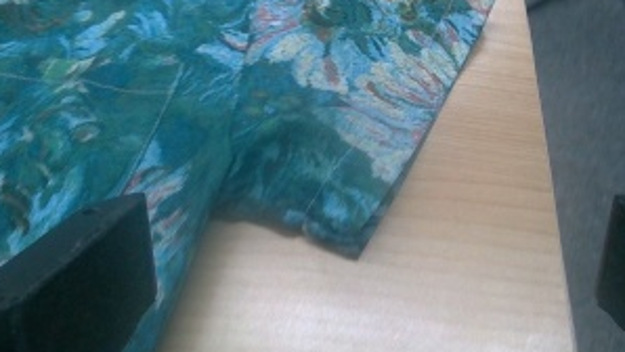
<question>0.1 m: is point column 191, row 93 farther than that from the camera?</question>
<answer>yes</answer>
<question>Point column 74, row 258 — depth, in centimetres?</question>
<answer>6.7 cm</answer>
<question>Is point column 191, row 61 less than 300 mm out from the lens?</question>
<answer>yes</answer>
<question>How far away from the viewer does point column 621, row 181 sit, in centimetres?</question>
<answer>88.6 cm</answer>
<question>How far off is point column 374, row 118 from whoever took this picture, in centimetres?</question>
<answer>18.1 cm</answer>
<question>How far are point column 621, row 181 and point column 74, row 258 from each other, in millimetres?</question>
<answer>1051 mm</answer>
